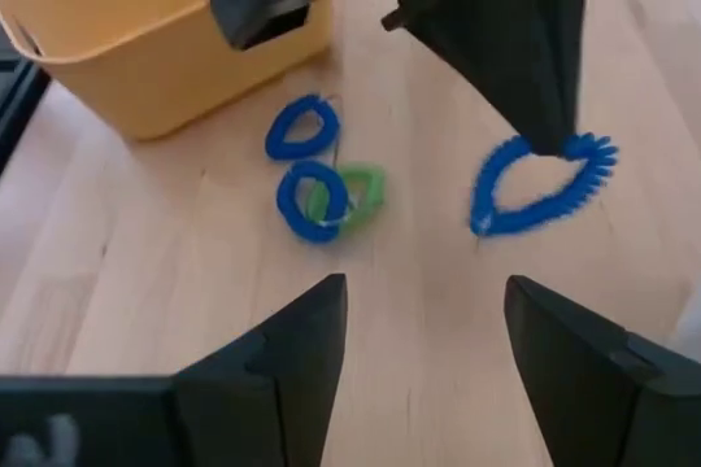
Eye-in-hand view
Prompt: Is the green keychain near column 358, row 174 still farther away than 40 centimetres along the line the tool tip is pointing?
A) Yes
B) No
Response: B)

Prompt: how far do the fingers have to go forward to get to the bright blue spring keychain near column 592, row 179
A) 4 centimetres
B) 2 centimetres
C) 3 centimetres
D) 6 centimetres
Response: D)

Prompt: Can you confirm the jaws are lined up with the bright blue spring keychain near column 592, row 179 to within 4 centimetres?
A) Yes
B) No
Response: B)

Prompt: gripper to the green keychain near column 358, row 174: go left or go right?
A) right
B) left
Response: B)

